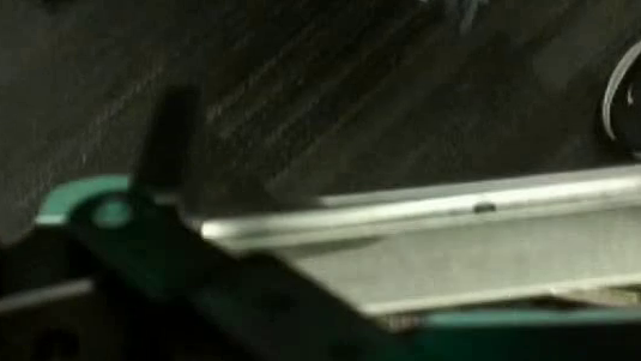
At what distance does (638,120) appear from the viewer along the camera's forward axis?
1143 millimetres

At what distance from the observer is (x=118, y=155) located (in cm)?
117.9

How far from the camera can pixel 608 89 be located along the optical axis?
1.170 m

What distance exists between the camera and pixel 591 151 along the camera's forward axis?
1.190 m

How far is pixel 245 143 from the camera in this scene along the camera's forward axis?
118.4 cm

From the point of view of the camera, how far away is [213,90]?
1.183 metres

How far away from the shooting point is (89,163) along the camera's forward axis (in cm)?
117.8
